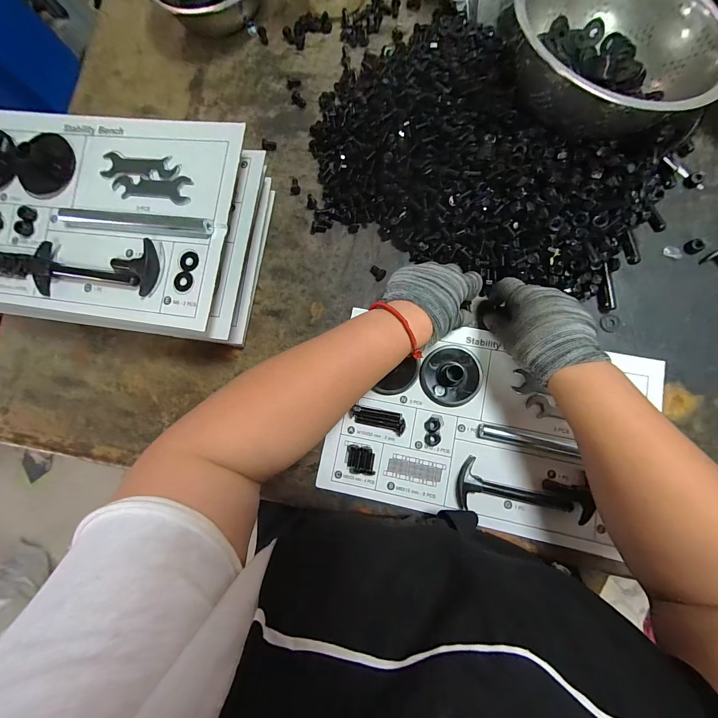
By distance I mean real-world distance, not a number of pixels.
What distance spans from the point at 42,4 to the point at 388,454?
2.086 meters

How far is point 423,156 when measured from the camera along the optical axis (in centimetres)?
37.4

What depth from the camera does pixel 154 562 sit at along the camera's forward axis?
0.170m

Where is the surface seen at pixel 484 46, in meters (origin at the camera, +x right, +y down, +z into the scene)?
(0.139, -0.345, 0.351)

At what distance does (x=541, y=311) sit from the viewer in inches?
12.02

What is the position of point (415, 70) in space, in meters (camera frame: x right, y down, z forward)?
(0.064, -0.331, 0.363)

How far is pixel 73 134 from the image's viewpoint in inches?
14.13

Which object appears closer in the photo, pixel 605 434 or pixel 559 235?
pixel 605 434

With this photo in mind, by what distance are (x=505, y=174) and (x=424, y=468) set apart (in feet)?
1.123

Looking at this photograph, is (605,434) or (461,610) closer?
(461,610)

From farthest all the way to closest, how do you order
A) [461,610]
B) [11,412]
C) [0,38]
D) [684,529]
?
[0,38] → [11,412] → [684,529] → [461,610]

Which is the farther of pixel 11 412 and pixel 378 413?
pixel 11 412

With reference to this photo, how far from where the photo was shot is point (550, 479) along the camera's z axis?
1.180 ft

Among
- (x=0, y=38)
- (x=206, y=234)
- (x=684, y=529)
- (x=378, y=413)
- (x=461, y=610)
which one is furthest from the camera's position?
(x=0, y=38)

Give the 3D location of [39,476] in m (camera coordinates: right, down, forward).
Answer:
(-1.167, 0.431, 1.159)

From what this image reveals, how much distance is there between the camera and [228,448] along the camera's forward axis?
236 mm

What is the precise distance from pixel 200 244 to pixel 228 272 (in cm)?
4.1

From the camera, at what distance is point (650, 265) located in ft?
1.262

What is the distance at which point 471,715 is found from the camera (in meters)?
0.132

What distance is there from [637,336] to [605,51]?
1.058 ft

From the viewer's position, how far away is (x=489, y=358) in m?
0.387

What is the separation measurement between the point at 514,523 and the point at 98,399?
1.818 ft

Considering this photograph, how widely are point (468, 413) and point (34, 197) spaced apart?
562 mm
